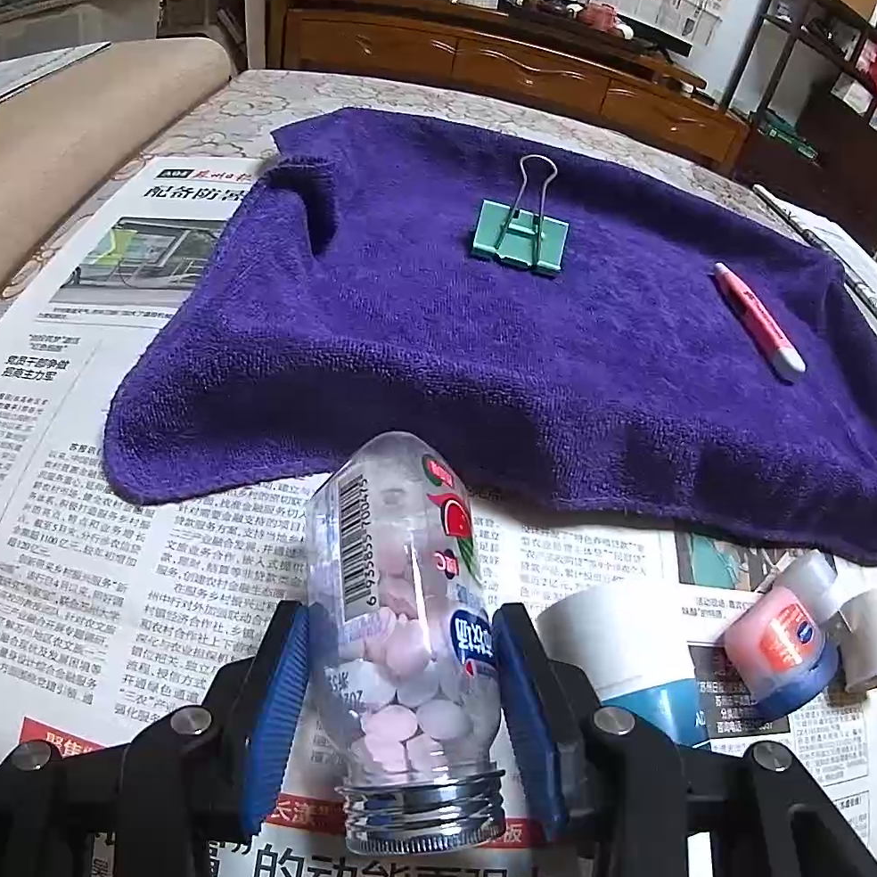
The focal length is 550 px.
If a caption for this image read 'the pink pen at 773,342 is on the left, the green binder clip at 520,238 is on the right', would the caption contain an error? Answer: Yes
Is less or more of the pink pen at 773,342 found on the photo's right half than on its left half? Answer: More
